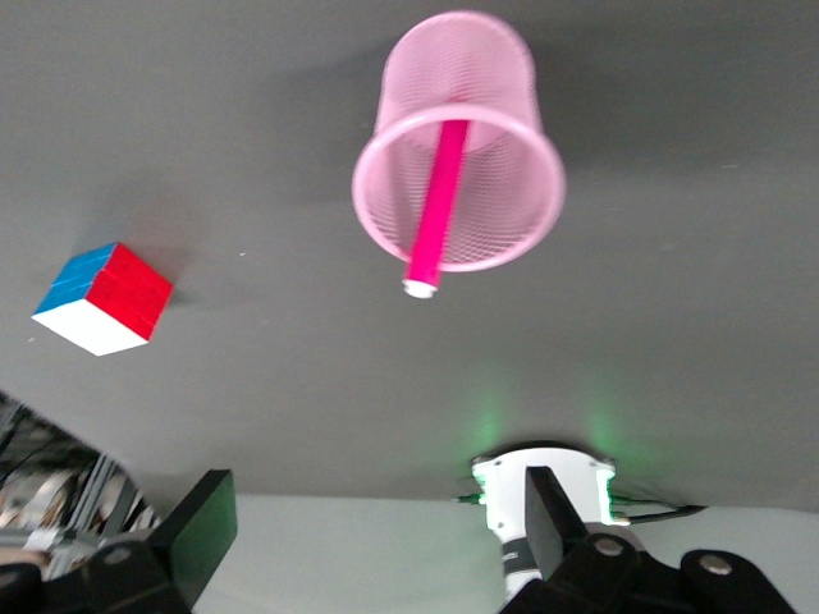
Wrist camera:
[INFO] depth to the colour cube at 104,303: 37 cm.
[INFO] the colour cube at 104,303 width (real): 9 cm.
